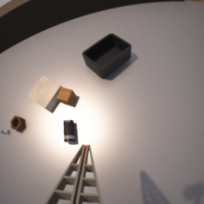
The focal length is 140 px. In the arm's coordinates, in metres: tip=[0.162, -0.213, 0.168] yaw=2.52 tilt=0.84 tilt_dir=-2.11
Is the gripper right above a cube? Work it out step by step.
Cube: pixel (66, 96)
Going straight down, the gripper lands at: (105, 150)
Error right in the picture ≈ -0.090 m
Error up in the picture ≈ 0.122 m
Picture right, in the arm's axes = (cos(yaw), sin(yaw)) = (cos(2.52), sin(2.52)) = (-0.813, 0.582)
Picture up, in the arm's axes = (-sin(yaw), cos(yaw)) = (-0.582, -0.813)
Move = error right × picture right + error up × picture up = -0.090 × (-0.813, 0.582) + 0.122 × (-0.582, -0.813) = (0.002, -0.152) m
New position = tip + move = (0.162, -0.213) + (0.002, -0.152) = (0.164, -0.365) m
Distance to move = √(0.002² + (-0.152)²) = 0.152 m
Lined up (within 0.02 m)? 0.152 ≥ 0.02, so no
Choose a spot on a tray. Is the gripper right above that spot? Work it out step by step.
Tray: pixel (106, 54)
Going straight down, the gripper lands at: (105, 150)
Error right in the picture ≈ 0.001 m
Error up in the picture ≈ 0.266 m
Picture right, in the arm's axes = (cos(yaw), sin(yaw)) = (cos(2.52), sin(2.52)) = (-0.813, 0.582)
Picture up, in the arm's axes = (-sin(yaw), cos(yaw)) = (-0.582, -0.813)
Move = error right × picture right + error up × picture up = 0.001 × (-0.813, 0.582) + 0.266 × (-0.582, -0.813) = (-0.156, -0.216) m
New position = tip + move = (0.162, -0.213) + (-0.156, -0.216) = (0.006, -0.429) m
Distance to move = √((-0.156)² + (-0.216)²) = 0.266 m
Lined up (within 0.02 m)? 0.266 ≥ 0.02, so no
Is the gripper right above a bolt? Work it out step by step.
Bolt: pixel (5, 132)
Going straight down, the gripper lands at: (105, 150)
Error right in the picture ≈ -0.290 m
Error up in the picture ≈ 0.027 m
Picture right, in the arm's axes = (cos(yaw), sin(yaw)) = (cos(2.52), sin(2.52)) = (-0.813, 0.582)
Picture up, in the arm's axes = (-sin(yaw), cos(yaw)) = (-0.582, -0.813)
Move = error right × picture right + error up × picture up = -0.290 × (-0.813, 0.582) + 0.027 × (-0.582, -0.813) = (0.220, -0.191) m
New position = tip + move = (0.162, -0.213) + (0.220, -0.191) = (0.382, -0.404) m
Distance to move = √(0.220² + (-0.191)²) = 0.291 m
Lined up (within 0.02 m)? 0.291 ≥ 0.02, so no
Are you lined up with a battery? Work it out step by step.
Battery: pixel (68, 130)
Going straight down, the gripper lands at: (105, 150)
Error right in the picture ≈ -0.079 m
Error up in the picture ≈ 0.041 m
Picture right, in the arm's axes = (cos(yaw), sin(yaw)) = (cos(2.52), sin(2.52)) = (-0.813, 0.582)
Picture up, in the arm's axes = (-sin(yaw), cos(yaw)) = (-0.582, -0.813)
Move = error right × picture right + error up × picture up = -0.079 × (-0.813, 0.582) + 0.041 × (-0.582, -0.813) = (0.040, -0.079) m
New position = tip + move = (0.162, -0.213) + (0.040, -0.079) = (0.202, -0.292) m
Distance to move = √(0.040² + (-0.079)²) = 0.089 m
Lined up (within 0.02 m)? 0.089 ≥ 0.02, so no
